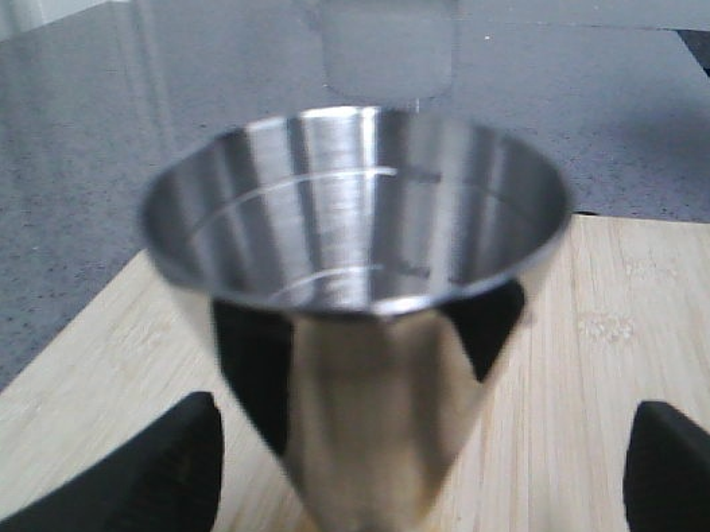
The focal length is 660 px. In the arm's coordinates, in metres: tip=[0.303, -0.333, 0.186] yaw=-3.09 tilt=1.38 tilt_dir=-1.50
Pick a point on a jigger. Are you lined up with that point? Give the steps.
Jigger: pixel (353, 253)
Going straight down, the gripper lands at: (428, 441)
Gap right in the picture: about -0.010 m
Gap up in the picture: about 0.003 m
Picture right, in the arm's axes = (cos(yaw), sin(yaw)) = (cos(-3.09), sin(-3.09)) = (-0.999, -0.052)
Picture up, in the arm's axes = (-sin(yaw), cos(yaw)) = (0.052, -0.999)
Move = gap right * picture right + gap up * picture up = -0.010 * (-0.999, -0.052) + 0.003 * (0.052, -0.999) = (0.010, -0.002) m
Goal = tip + move = (0.303, -0.333) + (0.010, -0.002) = (0.313, -0.335) m
Length of the move = sqrt(0.010^2 + (-0.002)^2) = 0.010 m
Lined up (within 0.02 m)? 0.010 < 0.02, so yes
